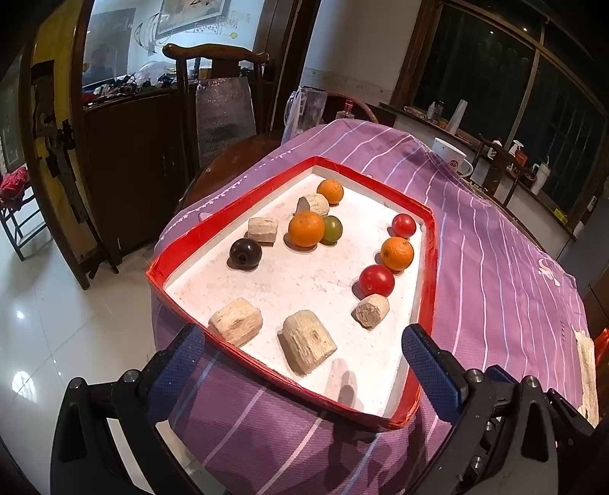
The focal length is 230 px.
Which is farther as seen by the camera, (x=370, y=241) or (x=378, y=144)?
(x=378, y=144)

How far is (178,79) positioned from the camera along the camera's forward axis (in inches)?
15.97

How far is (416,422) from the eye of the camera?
12.8cm

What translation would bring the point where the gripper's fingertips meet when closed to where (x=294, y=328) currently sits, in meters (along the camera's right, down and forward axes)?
(-0.006, 0.011, 0.014)

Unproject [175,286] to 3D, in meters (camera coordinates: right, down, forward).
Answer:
(-0.107, 0.025, 0.173)

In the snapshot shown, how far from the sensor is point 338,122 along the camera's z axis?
1.494ft

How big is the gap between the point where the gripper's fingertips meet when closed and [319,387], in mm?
56

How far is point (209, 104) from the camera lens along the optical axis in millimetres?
516

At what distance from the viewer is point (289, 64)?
4.228 feet

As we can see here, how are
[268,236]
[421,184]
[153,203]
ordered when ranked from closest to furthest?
[268,236] → [421,184] → [153,203]

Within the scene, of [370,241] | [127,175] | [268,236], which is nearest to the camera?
[268,236]

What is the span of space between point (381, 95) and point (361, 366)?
6.017 feet

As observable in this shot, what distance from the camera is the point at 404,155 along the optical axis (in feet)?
1.669

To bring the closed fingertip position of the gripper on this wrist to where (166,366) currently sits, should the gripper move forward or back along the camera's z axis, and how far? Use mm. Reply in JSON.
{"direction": "back", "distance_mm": 63}

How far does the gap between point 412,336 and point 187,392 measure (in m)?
0.153

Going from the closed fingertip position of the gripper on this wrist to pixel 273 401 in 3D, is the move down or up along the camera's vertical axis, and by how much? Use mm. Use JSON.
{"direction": "down", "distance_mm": 60}

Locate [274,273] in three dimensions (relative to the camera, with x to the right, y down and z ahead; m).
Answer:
(-0.026, 0.015, 0.204)

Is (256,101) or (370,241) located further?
(256,101)

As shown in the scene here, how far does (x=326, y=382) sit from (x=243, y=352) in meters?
0.064

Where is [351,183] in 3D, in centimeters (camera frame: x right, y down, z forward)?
(7.4, -11.1, 34.2)

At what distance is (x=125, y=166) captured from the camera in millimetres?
758

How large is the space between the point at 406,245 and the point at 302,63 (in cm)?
177.9

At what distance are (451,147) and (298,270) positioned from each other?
0.590 metres

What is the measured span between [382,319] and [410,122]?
5.673 feet

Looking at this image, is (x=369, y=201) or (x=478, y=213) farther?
(x=478, y=213)

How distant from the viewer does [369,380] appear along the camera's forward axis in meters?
0.150

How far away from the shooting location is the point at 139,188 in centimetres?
88.8
